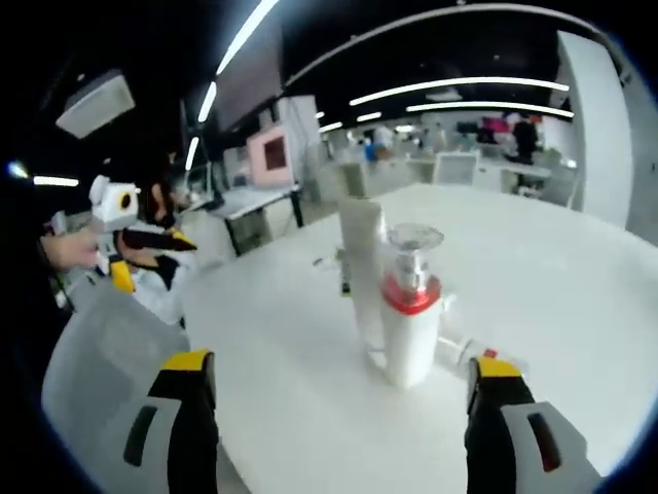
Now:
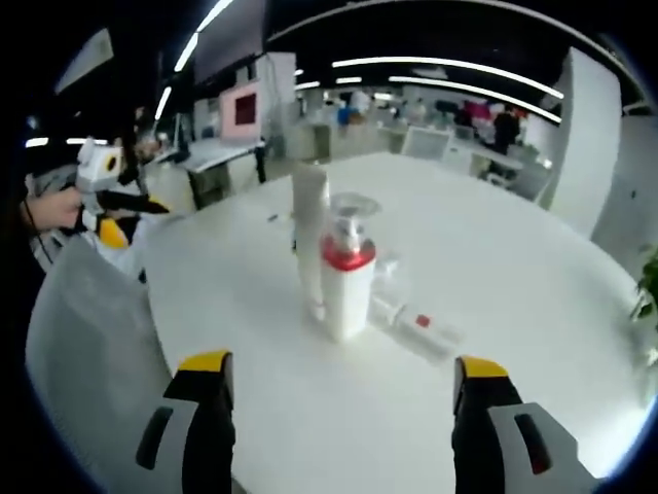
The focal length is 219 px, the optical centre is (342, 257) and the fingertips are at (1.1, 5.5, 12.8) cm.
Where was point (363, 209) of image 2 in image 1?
[426, 241]
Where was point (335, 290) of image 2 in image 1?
[399, 334]
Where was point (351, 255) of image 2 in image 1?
[416, 295]
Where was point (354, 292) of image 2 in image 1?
[420, 335]
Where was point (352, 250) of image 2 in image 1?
[417, 290]
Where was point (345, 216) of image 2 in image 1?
[407, 252]
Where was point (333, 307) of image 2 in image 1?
[396, 352]
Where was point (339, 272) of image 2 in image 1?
[405, 314]
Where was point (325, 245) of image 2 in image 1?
[387, 286]
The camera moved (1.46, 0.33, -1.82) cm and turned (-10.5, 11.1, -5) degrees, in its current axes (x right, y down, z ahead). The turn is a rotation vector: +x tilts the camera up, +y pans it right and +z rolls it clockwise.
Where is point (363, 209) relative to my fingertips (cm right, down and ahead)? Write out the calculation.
In image 1: (426, 241)
Lens distortion: too large to triangulate
Estimated depth ≈ 15.7 cm
Right of the camera = (x - centre x) · depth / focal length = (363 - 342) · 15.7 / 219 = 1.5 cm
Down from the camera = (y - centre y) · depth / focal length = (209 - 257) · 15.7 / 219 = -3.4 cm
From the fingertips = (right, down, depth) - fingertips = (1.5, -3.4, 15.7) - (1.1, 5.5, 12.8) = (0.4, -8.9, 2.9) cm
Would closing now pinch that exact spot? no
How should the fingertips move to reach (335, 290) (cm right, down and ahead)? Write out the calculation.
In image 1: (399, 334)
Lens distortion: too large to triangulate
Estimated depth ≈ 18.5 cm
Right of the camera = (x - centre x) · depth / focal length = (335 - 342) · 18.5 / 219 = -0.6 cm
Down from the camera = (y - centre y) · depth / focal length = (290 - 257) · 18.5 / 219 = 2.8 cm
From the fingertips = (right, down, depth) - fingertips = (-0.6, 2.8, 18.5) - (1.1, 5.5, 12.8) = (-1.7, -2.7, 5.7) cm
Would closing now pinch that exact spot? no
